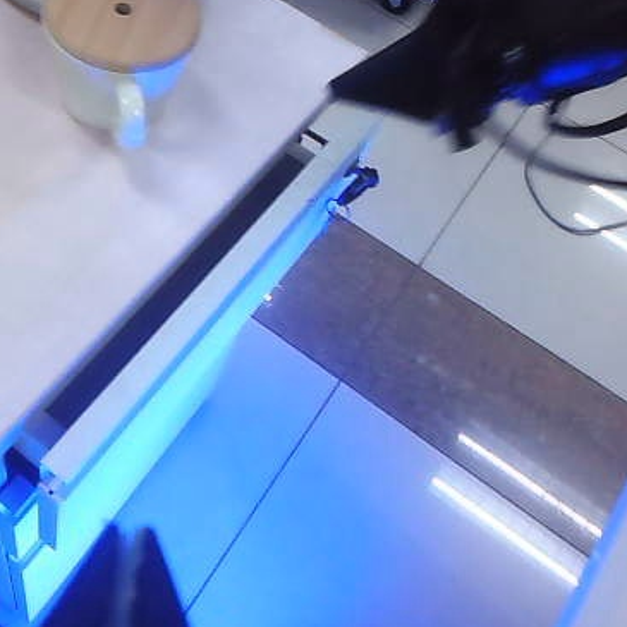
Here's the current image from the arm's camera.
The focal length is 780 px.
Q: What left-right shift would put the TCP in line with the white mug seen at (x=119, y=103)?
A) 1.9 in to the right B) 1.9 in to the left
A: B) 1.9 in to the left
Q: How far forward until the jaws are level with the white mug seen at (x=119, y=103)?
A) 75.8 in B) 15.9 in C) 45.1 in D) 26.8 in
A: B) 15.9 in
